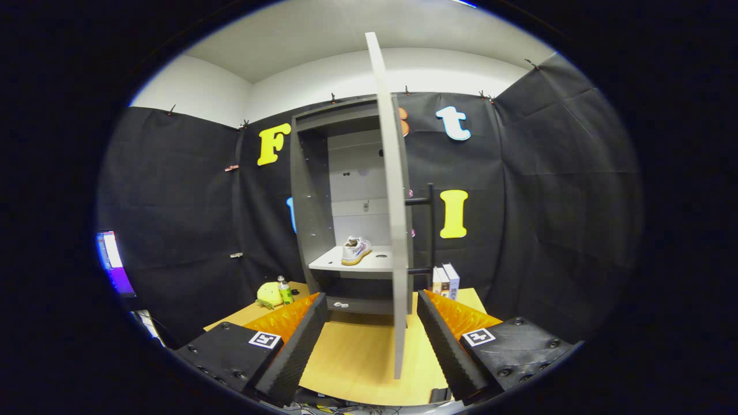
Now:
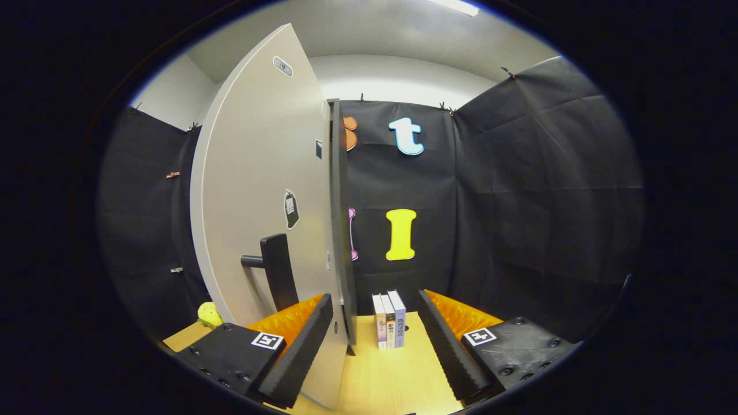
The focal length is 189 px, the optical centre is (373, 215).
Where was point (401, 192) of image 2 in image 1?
[454, 174]
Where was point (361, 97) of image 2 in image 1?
[405, 89]
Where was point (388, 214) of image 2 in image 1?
[442, 195]
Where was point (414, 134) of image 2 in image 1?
[460, 121]
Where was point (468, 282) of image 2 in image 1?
[514, 261]
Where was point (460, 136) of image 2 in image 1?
[503, 122]
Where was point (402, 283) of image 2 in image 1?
[457, 259]
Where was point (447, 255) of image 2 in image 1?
[496, 235]
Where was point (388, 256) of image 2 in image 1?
[442, 234]
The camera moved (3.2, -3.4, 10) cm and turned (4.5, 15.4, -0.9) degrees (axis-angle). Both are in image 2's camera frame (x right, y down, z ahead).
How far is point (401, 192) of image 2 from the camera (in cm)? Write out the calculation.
Same point in image 1: (454, 174)
Lens distortion: too large to triangulate
Estimated depth ≈ 91.1 cm
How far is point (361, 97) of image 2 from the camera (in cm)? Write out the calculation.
Same point in image 1: (405, 89)
Lens distortion: too large to triangulate
Estimated depth ≈ 88.8 cm
